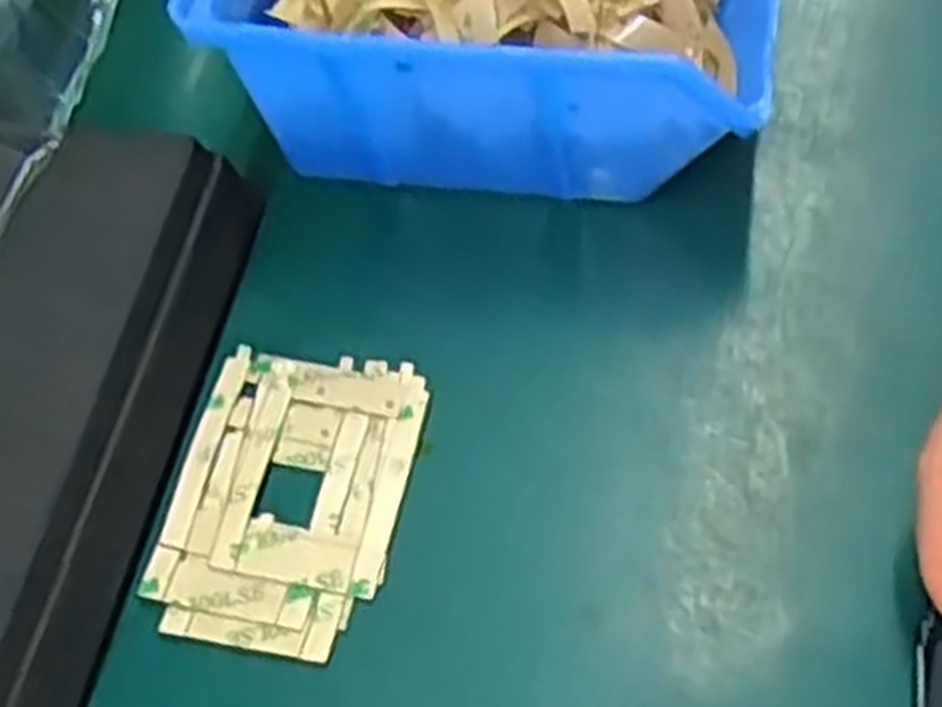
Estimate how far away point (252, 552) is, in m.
0.266
